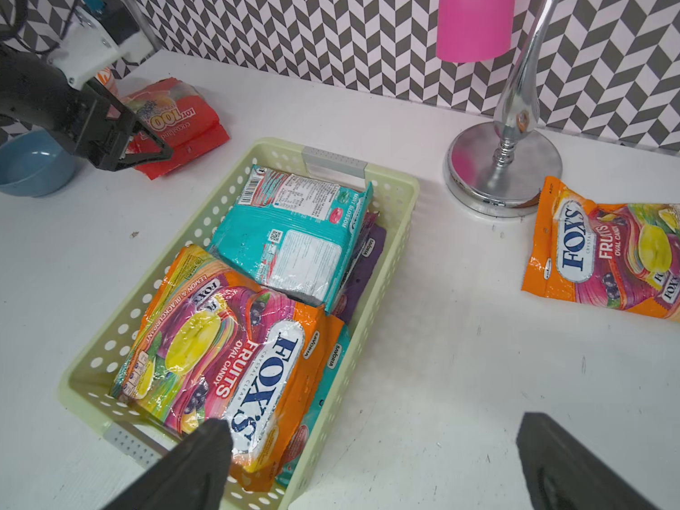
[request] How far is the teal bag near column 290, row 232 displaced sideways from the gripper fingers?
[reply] left: 2.9 inches
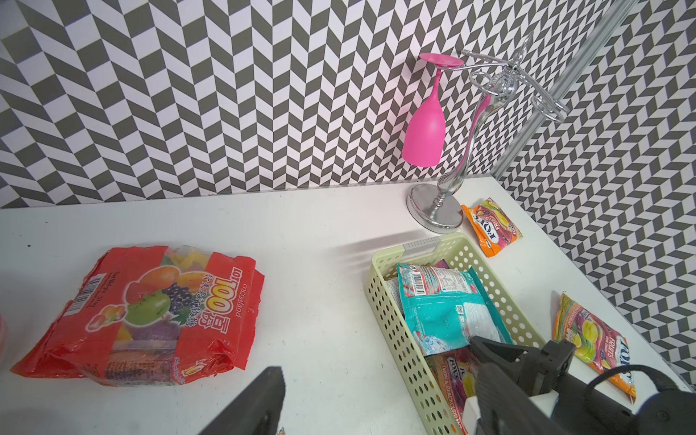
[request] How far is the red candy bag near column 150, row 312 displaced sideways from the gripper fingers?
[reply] left: 9.3 inches
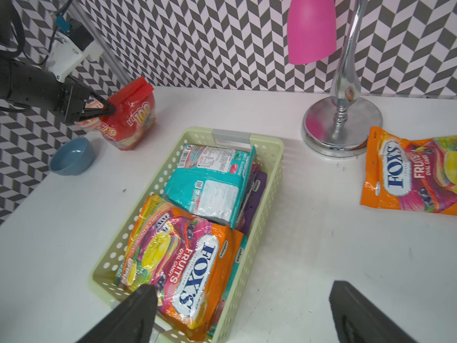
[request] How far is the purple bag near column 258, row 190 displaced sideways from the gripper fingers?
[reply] right: 1.8 inches
